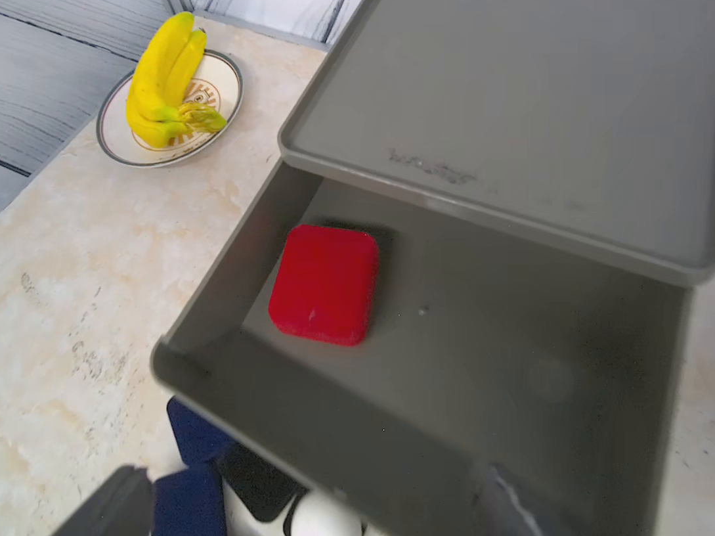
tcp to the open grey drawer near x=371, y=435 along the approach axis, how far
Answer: 8.6 cm or so.
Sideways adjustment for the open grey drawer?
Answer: Best guess: 2.8 cm right.
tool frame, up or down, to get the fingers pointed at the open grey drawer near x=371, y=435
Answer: It's down.
